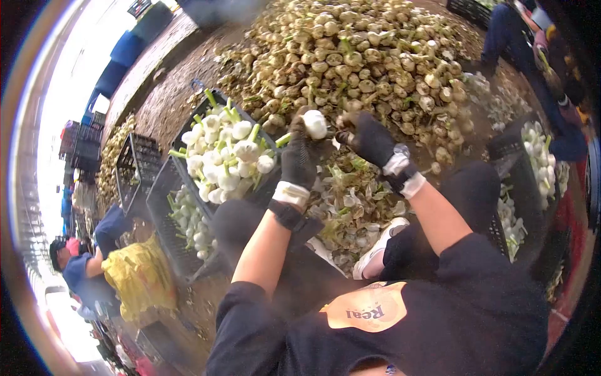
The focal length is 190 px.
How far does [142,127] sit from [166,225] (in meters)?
0.976

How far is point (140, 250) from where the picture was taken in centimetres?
70.1

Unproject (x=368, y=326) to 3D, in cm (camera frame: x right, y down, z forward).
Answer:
(8.7, 18.8, 19.2)

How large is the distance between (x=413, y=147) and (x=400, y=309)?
61.9 cm

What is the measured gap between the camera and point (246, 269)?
0.992ft

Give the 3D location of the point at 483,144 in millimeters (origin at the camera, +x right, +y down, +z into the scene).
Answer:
(788, -175, 546)

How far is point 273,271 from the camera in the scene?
0.313m

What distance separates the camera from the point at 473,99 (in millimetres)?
544

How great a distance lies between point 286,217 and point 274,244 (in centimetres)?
5.1

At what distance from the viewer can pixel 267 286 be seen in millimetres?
306

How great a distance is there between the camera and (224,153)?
52.8 cm

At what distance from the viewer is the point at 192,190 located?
22.74 inches

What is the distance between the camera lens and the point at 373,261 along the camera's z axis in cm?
53.0

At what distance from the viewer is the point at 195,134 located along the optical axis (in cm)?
60.1

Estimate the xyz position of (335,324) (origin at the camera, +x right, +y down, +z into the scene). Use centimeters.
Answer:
(4.1, 18.0, 19.7)
